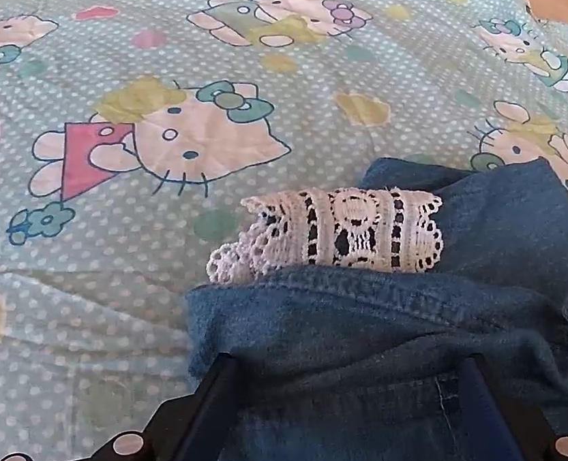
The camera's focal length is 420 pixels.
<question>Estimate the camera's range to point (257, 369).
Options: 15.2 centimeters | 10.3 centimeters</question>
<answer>10.3 centimeters</answer>
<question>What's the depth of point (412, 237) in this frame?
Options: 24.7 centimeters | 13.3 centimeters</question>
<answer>13.3 centimeters</answer>
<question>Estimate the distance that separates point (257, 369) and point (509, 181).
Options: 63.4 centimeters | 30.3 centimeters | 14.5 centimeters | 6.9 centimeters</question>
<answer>14.5 centimeters</answer>
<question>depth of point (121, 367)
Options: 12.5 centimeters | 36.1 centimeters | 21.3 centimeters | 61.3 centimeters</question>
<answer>12.5 centimeters</answer>
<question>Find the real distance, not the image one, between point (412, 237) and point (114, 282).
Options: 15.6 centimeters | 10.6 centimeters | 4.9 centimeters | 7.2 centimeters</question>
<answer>10.6 centimeters</answer>
